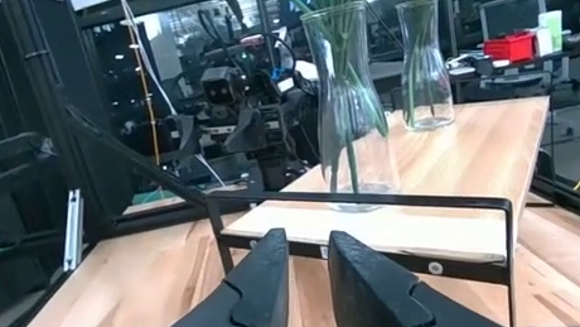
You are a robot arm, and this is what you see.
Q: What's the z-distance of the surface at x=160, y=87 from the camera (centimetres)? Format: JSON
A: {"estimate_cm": 354.5}
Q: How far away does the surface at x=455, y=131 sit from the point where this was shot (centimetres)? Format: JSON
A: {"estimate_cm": 44.1}
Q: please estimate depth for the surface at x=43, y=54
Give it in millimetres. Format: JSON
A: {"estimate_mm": 686}
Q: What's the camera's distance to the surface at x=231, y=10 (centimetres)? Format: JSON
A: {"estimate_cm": 344.2}
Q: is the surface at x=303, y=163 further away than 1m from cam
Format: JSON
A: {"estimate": false}
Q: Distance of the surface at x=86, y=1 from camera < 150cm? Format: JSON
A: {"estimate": false}
